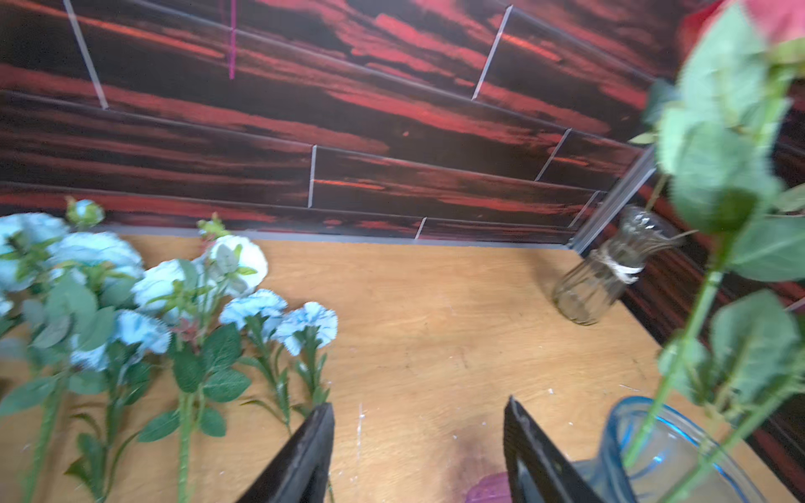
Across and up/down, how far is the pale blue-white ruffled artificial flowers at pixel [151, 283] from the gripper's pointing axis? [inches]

10.7 inches left and 2.7 inches down

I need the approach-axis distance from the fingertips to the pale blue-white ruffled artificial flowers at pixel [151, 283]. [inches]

7.3 inches

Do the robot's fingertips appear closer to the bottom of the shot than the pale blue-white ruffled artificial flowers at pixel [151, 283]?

yes

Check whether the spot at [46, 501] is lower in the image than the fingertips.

yes

